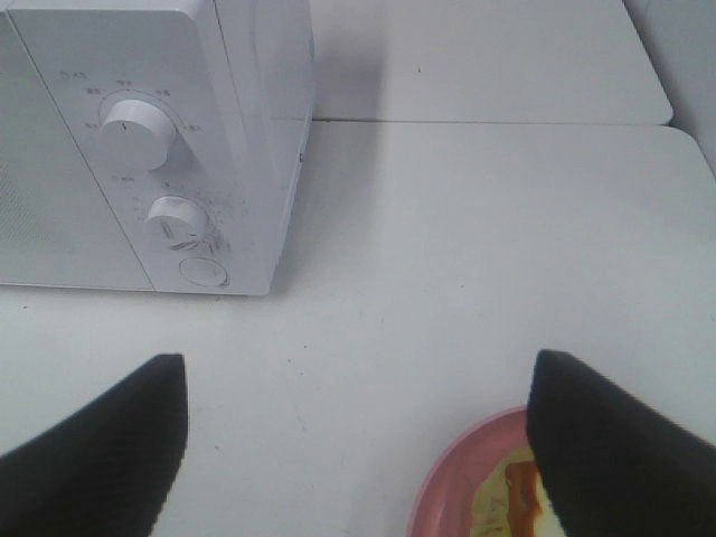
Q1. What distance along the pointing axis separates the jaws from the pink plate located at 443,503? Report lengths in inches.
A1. 6.3

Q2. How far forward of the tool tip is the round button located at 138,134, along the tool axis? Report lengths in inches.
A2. 8.0

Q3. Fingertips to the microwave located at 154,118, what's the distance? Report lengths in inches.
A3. 9.3

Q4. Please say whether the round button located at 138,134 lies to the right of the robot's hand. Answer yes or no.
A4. no

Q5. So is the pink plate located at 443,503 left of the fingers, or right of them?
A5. right

